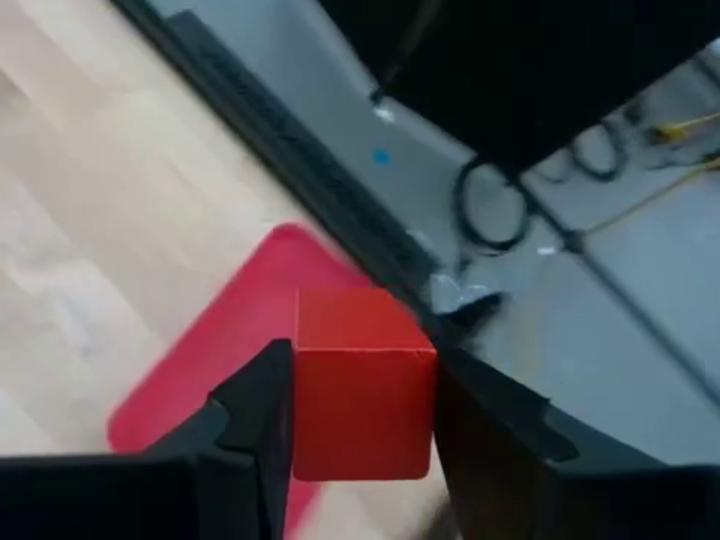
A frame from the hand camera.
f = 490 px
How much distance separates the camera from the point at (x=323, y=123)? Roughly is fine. Roughly 153 cm.
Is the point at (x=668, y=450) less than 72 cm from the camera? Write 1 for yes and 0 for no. 0
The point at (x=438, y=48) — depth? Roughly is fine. Roughly 141 cm.
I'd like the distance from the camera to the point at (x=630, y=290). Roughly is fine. Roughly 182 cm.
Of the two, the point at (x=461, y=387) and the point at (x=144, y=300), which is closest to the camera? The point at (x=461, y=387).
